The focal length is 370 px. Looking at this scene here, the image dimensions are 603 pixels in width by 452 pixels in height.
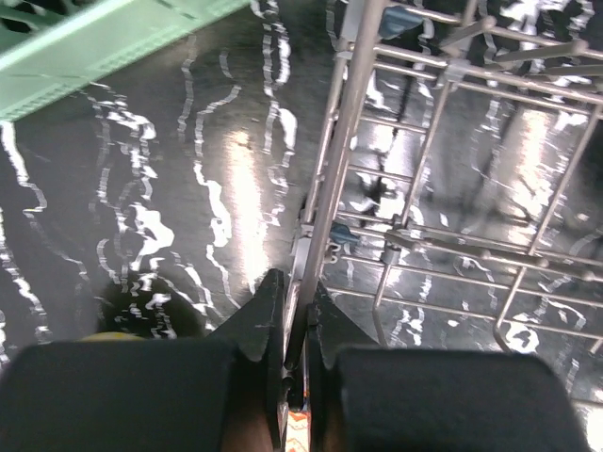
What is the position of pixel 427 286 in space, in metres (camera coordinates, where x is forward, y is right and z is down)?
(0.296, 0.100, 0.046)

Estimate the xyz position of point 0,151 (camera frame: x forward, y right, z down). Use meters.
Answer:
(0.261, -0.217, -0.056)

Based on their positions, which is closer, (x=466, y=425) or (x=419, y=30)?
(x=466, y=425)

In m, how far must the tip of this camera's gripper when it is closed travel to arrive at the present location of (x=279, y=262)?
0.141

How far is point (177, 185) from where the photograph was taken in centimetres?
26.8

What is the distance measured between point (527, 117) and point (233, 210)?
21.3 cm

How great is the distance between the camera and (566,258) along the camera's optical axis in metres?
0.277

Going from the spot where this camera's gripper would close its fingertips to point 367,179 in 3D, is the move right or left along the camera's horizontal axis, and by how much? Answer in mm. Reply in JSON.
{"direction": "right", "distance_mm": 48}

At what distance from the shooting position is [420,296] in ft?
0.983

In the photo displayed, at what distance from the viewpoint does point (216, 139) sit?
0.835ft

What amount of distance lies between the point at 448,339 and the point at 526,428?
12.41 inches

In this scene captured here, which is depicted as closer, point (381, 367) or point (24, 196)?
point (381, 367)

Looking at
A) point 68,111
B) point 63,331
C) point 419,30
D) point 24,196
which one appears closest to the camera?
point 419,30

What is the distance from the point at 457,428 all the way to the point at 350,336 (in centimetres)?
5.1

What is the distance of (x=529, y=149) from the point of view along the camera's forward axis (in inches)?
9.90

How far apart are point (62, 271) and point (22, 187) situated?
0.237ft

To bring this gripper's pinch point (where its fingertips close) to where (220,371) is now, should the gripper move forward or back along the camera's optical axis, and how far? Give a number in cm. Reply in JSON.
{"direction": "back", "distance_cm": 10.7}

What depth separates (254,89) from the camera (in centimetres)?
24.1

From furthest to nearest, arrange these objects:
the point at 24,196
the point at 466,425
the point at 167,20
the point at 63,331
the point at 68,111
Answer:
the point at 63,331
the point at 24,196
the point at 68,111
the point at 167,20
the point at 466,425

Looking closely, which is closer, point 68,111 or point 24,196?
point 68,111

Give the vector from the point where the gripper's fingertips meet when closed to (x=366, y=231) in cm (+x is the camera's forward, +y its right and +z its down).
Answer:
(12.2, 4.9, -1.8)

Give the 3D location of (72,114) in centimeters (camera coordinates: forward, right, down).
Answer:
(25.0, -15.9, -7.9)

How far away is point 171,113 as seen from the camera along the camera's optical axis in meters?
0.248

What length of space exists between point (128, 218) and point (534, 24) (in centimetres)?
30.4

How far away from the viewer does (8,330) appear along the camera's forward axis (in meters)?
0.323

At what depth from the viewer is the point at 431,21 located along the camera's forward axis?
22.4 centimetres
